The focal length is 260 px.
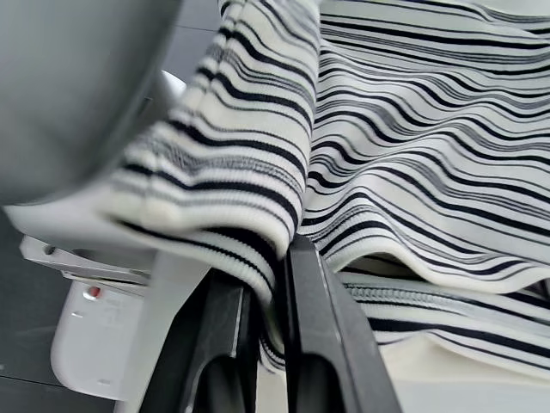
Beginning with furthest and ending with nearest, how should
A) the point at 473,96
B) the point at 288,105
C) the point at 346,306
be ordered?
the point at 473,96 > the point at 288,105 > the point at 346,306

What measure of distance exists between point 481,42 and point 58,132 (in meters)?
0.223

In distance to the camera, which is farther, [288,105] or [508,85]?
[508,85]

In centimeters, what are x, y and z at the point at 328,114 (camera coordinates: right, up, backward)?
(2.7, 5.3, -12.6)

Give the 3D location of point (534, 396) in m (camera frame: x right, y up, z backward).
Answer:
(0.108, -0.071, -0.103)

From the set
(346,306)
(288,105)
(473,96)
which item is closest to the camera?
(346,306)

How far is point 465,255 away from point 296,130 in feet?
0.272

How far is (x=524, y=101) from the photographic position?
140mm

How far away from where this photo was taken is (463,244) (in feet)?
0.348

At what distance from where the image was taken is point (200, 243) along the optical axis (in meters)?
0.068

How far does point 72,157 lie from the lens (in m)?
0.096

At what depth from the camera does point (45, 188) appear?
0.318ft

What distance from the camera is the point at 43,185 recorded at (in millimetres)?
96

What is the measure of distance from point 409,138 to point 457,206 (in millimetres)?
40

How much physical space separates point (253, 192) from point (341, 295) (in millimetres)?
34

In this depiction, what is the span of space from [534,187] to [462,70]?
78 millimetres

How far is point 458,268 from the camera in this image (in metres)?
0.099

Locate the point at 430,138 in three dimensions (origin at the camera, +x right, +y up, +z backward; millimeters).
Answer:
(78, 43, -131)

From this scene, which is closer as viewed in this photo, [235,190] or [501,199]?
[235,190]

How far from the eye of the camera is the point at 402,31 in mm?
153

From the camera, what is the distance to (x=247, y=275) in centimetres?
6.4

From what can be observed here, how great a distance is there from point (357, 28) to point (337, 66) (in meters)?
0.036

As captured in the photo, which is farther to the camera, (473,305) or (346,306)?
(473,305)
